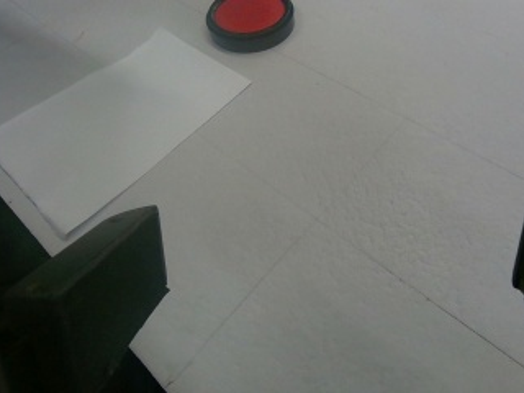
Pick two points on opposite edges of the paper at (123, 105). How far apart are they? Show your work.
True span ≈ 15.6 cm
Endpoints: (23, 193), (192, 46)
Span in the image = √((192 - 23)² + (193 - 46)²) = 224 px
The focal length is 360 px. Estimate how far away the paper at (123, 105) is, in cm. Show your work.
Depth = focal length · true span / span in the image = 360 · 15.6 / 224 = 25.1 cm
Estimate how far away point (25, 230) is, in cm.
20.6
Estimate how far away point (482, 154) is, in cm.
21.1
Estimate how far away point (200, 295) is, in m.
0.179
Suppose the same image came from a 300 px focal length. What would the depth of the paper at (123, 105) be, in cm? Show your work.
Depth = focal length · true span / span in the image = 300 · 15.6 / 224 = 20.9 cm
